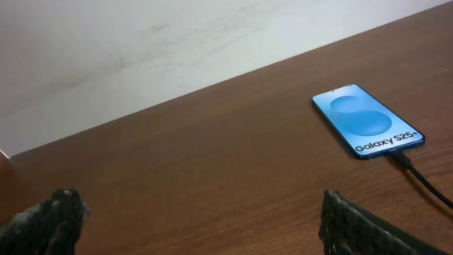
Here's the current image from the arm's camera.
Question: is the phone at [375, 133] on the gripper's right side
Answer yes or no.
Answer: yes

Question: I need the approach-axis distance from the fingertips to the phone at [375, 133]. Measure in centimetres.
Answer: Estimated 20.1 centimetres.

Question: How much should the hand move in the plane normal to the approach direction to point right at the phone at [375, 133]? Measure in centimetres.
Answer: You'd move 21.2 centimetres to the right and 8.5 centimetres down.

